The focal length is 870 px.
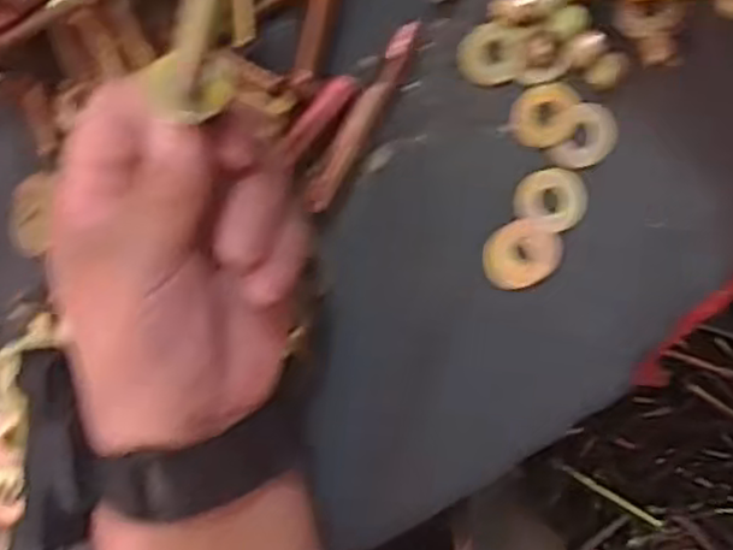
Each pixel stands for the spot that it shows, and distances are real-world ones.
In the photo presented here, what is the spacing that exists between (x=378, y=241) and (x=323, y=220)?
0.02 meters

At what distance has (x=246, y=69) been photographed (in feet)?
1.15

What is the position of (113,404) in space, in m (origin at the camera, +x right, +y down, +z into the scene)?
(-0.077, 0.040, 0.290)

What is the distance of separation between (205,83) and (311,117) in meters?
0.08

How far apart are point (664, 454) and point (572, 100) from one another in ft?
1.37

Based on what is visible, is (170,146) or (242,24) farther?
(242,24)

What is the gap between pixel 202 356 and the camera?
0.962 ft

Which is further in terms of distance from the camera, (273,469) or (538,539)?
(538,539)

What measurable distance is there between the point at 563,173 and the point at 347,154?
0.285 feet

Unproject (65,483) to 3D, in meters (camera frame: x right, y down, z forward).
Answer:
(-0.099, 0.070, 0.316)

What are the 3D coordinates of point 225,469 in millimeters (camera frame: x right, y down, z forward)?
(-46, 65, 305)

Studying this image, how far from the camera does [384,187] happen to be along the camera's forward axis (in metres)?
0.35

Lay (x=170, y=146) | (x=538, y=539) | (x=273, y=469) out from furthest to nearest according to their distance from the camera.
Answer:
(x=538, y=539), (x=273, y=469), (x=170, y=146)

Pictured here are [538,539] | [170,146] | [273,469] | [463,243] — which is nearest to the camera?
[170,146]

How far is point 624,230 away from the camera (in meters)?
0.32

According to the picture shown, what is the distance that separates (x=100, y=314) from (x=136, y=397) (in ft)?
0.09

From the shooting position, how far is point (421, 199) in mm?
352

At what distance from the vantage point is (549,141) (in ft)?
1.07

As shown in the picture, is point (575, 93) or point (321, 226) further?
point (321, 226)

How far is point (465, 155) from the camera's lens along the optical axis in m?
0.34

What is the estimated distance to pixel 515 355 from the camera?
341 millimetres

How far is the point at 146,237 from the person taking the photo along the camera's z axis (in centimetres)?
28.2
